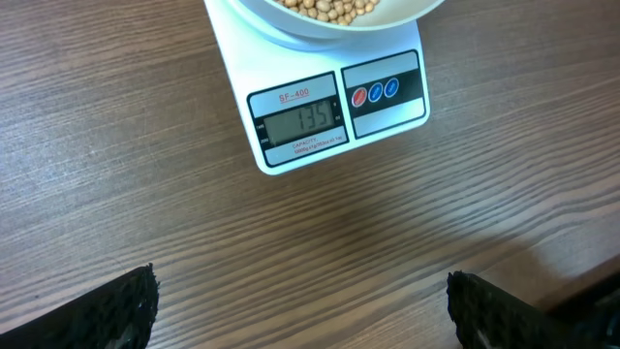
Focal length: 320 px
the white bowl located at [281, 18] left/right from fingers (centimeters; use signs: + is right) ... -1.4
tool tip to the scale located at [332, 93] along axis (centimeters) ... 16.7
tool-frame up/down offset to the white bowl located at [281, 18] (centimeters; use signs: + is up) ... +7.4
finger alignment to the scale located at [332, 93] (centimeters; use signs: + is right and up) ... +1.7, +2.4
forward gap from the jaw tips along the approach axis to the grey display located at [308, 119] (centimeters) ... 15.8
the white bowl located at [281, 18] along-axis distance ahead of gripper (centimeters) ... 10.1
